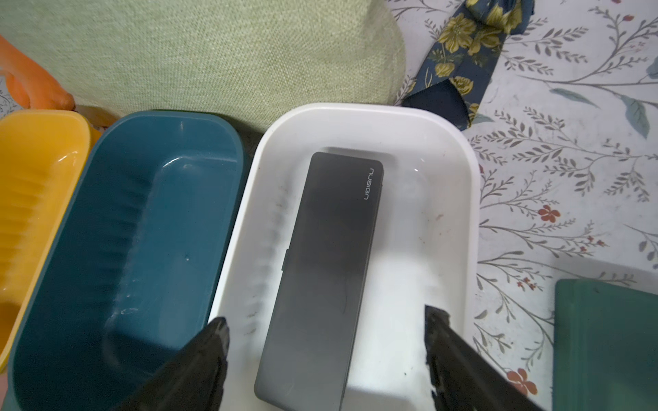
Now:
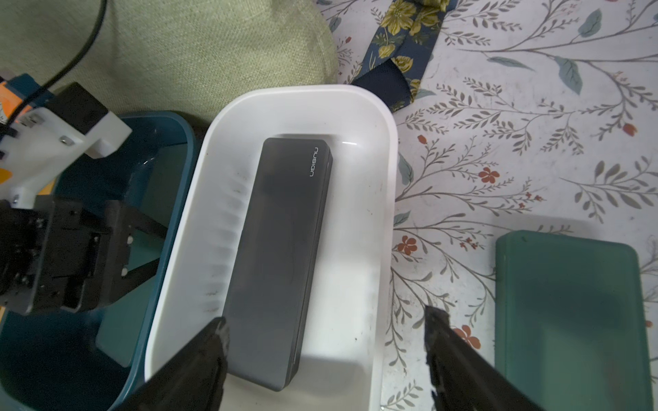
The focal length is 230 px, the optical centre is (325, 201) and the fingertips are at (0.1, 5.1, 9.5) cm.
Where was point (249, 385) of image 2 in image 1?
out of view
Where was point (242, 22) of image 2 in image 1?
[328, 35]
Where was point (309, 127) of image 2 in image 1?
[363, 144]
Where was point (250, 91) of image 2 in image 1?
[309, 103]
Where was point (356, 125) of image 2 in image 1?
[420, 151]
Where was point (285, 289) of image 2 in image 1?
[336, 319]
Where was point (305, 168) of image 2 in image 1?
[359, 190]
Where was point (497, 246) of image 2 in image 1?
[557, 289]
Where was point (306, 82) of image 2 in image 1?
[371, 100]
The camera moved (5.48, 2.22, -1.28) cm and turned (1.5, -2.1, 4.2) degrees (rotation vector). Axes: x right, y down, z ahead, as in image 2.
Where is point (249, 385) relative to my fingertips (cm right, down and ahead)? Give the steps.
Same point in image 1: out of view, so can't triangulate
Depth by eye ≈ 19.3 cm
Right of the camera ≈ -6.5 cm
Down from the camera ≈ 14.5 cm
From the fingertips = (right, down, depth) - fingertips = (-6.5, 14.5, 19.3) - (0.1, 5.1, 9.5) = (-6.6, 9.4, 9.8) cm
Would closing now pinch that exact spot? no
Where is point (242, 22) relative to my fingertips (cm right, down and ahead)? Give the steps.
Same point in image 1: (328, 35)
Lens distortion: small
With the camera's turn undone = (328, 35) rotated by (-1.5, 2.1, -4.2) degrees = (325, 44)
Parallax in x = 325 - 242 = 83 px
Pixels from centre = 325 - 325 = 0 px
Depth = (focal length · move right - pixels from centre · move ahead) / parallax = (230 · 5.48 - 0 · (-1.28)) / 83 = (1260.4 - 0) / 83 = 1260.4 / 83 = 15.2 cm
Right of the camera ≈ -5.5 cm
Down from the camera ≈ -11.1 cm
From the fingertips = (right, down, depth) - fingertips = (-5.5, -11.1, 15.2) - (0.1, 5.1, 9.5) = (-5.6, -16.2, 5.7) cm
Would closing now pinch that exact spot? no
